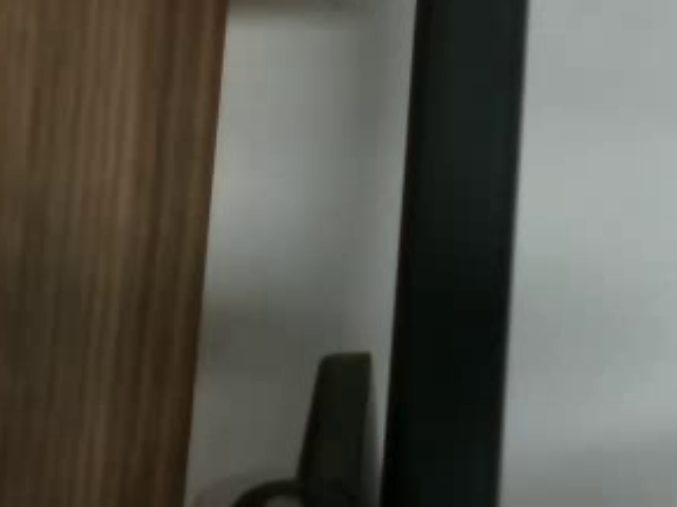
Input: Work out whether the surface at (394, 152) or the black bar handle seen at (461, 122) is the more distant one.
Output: surface at (394, 152)
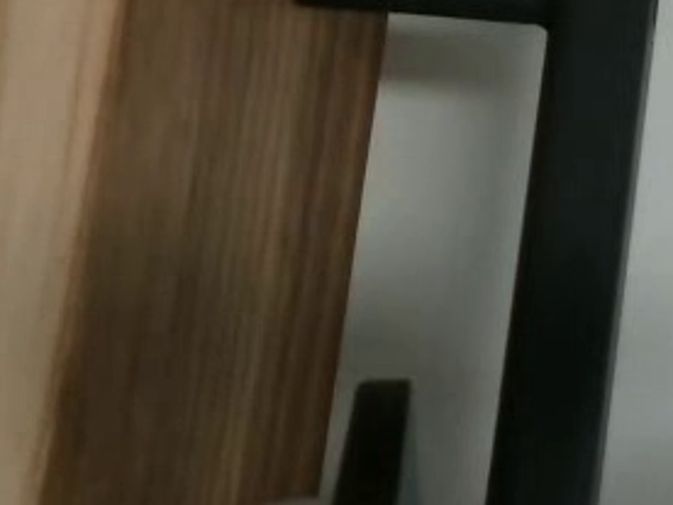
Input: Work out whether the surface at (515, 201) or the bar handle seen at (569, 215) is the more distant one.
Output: surface at (515, 201)
